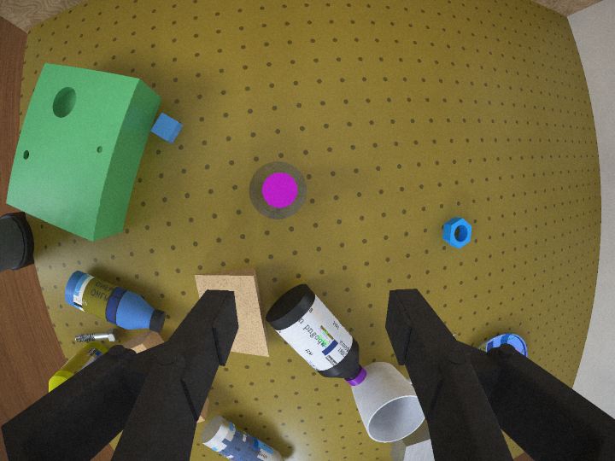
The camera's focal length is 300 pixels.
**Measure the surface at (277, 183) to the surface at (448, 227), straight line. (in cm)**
27.5

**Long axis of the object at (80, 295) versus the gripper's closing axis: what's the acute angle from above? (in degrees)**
18

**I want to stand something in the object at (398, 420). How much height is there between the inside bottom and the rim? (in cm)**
9.6

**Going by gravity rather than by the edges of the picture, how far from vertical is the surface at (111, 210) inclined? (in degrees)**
0

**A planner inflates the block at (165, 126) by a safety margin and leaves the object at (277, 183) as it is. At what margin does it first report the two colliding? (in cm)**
11.9

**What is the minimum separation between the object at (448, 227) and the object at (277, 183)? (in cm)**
21.9

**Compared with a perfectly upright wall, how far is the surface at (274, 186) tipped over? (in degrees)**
90

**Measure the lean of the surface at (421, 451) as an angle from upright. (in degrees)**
90

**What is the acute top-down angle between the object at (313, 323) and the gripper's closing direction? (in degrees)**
52

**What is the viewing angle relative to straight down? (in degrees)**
11

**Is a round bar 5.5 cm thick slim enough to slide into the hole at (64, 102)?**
No.

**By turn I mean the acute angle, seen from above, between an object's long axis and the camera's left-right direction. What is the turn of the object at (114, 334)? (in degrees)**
10

